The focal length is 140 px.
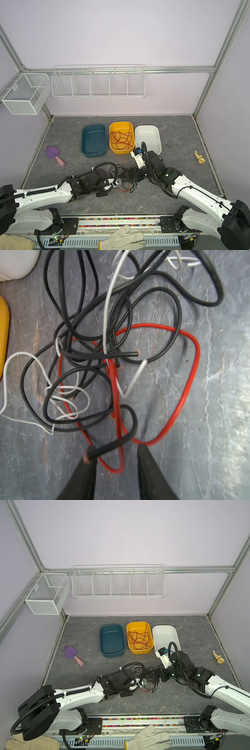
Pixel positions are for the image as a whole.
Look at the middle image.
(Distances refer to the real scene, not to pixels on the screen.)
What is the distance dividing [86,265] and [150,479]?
0.202 m

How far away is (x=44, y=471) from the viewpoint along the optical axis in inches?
6.58

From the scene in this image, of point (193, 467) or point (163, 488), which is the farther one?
point (193, 467)

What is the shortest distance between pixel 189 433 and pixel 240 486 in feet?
0.148

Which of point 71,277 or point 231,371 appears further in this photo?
point 71,277

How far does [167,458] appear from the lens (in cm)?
12.6

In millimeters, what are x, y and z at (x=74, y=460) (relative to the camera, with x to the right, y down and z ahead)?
(-56, 89, 154)

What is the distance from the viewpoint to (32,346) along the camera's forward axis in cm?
18.5

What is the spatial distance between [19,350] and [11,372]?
0.109ft

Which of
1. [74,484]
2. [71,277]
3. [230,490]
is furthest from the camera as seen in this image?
[71,277]

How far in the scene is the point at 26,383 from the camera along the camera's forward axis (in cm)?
18.5

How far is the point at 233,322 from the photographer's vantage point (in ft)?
0.382

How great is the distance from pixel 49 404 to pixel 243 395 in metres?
0.192

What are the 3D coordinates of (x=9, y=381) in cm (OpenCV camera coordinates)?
(-17.1, 0.9, 19.6)

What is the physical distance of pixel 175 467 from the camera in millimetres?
123

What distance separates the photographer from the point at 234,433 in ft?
0.370

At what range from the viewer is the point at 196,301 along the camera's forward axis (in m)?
0.120
